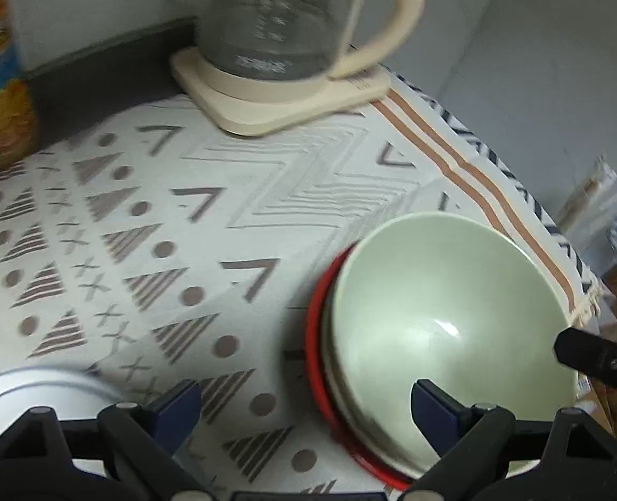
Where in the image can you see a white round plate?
[14, 415]

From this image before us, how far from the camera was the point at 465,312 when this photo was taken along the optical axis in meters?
0.26

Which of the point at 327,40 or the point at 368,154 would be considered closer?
the point at 327,40

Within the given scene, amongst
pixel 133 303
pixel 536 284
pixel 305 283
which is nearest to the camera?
pixel 536 284

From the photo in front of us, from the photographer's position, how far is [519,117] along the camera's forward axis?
0.91m

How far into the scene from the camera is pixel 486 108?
98.2 cm

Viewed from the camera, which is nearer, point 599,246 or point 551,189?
point 599,246

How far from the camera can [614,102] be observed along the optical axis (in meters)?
0.68

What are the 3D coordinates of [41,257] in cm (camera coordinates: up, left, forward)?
(0.0, 21.4, 26.6)

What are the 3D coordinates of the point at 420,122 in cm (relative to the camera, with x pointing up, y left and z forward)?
(15.9, -13.7, 45.7)

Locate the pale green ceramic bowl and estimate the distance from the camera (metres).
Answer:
(444,330), 0.264 metres

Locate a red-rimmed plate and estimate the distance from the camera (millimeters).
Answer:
[316, 362], 188 millimeters

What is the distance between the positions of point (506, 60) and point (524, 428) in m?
1.06

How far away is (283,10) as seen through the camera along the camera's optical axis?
28.8 centimetres

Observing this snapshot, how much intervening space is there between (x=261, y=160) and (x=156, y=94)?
0.15 metres

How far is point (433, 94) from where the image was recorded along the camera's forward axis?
1.06 m

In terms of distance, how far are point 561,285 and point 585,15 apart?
73.8cm

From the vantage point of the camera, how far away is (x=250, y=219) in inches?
12.77

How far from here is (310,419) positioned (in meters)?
0.25

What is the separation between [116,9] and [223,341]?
0.38 metres
